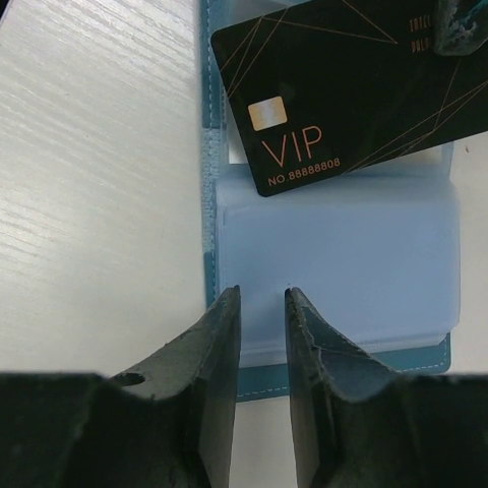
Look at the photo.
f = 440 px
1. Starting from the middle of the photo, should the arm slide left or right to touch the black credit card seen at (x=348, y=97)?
right
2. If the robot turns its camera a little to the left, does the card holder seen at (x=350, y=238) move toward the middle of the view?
no
